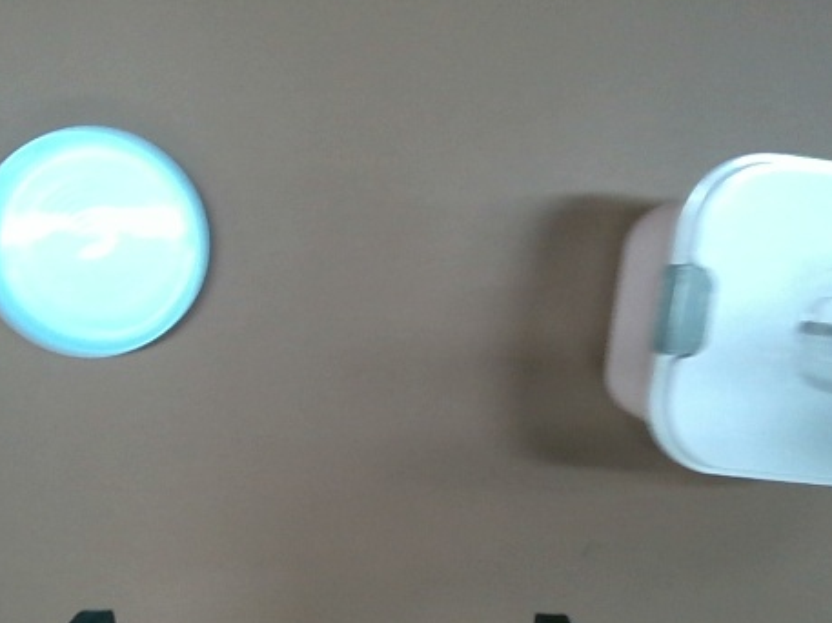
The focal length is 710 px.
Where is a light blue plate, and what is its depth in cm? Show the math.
Position in the image: (90, 228)
Opposite edges: (90, 128), (90, 356)
Size in pixels = 356 - 128 = 228 px
True size: about 18.7 cm
Distance from the camera = focal length * true size / size in pixels = 710 * 18.7 / 228 = 58.2 cm
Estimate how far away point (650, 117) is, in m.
0.639
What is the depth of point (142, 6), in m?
0.575
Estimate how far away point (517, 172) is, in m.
0.632
